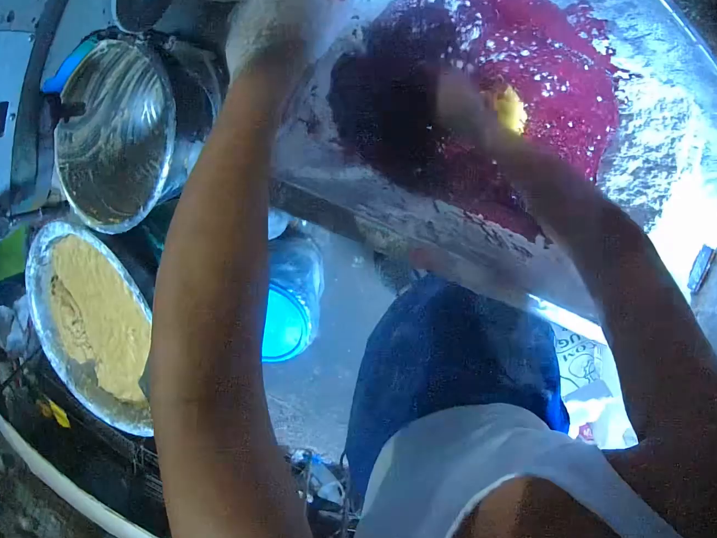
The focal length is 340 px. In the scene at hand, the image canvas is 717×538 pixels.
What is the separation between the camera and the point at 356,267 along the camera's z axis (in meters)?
1.211

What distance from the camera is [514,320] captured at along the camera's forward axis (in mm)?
558

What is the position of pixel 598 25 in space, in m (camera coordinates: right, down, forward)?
(0.373, -0.390, 0.330)

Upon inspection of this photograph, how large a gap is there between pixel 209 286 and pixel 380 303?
109.7 centimetres

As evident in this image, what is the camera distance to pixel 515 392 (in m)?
0.447

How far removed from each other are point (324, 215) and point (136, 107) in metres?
0.681

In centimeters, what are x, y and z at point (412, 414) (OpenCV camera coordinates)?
(7.7, 21.9, 47.3)

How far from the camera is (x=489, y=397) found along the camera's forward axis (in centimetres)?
44.4

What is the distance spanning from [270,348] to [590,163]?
95.2cm

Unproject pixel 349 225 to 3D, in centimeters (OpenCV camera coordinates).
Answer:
(-0.9, -4.1, 31.8)

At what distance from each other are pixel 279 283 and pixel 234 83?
770mm

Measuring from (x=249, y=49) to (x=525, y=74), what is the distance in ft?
1.506

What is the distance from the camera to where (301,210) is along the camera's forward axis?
0.317m

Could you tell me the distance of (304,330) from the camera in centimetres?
98.3

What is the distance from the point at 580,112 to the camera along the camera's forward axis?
0.456m

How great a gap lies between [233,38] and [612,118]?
2.027ft

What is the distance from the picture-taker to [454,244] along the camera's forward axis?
0.352m

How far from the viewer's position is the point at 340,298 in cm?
126.8
